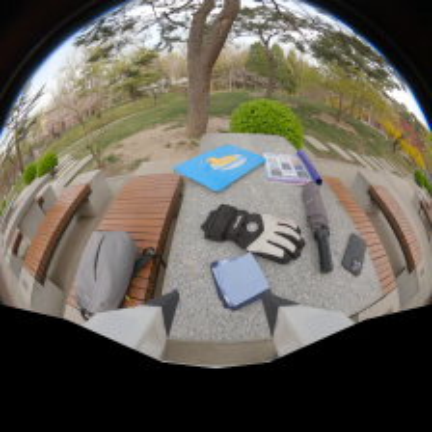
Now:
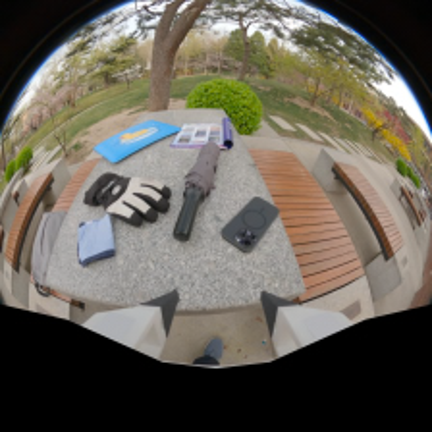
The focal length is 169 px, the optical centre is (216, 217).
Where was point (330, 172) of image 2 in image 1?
[366, 194]
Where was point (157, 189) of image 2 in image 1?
[293, 229]
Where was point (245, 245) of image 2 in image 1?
[357, 271]
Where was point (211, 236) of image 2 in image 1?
[336, 266]
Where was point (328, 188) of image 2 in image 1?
[365, 209]
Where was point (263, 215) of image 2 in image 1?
[359, 247]
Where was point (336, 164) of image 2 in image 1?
[371, 187]
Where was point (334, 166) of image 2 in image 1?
[369, 189]
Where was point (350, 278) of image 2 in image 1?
[387, 290]
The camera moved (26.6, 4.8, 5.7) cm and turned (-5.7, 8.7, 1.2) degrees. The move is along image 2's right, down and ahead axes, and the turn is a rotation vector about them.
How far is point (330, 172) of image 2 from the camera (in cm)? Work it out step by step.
In image 1: (366, 194)
Lens distortion: too large to triangulate
Estimated depth ≈ 148.3 cm
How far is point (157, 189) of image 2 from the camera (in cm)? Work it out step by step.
In image 1: (293, 229)
Lens distortion: too large to triangulate
Estimated depth ≈ 36.5 cm
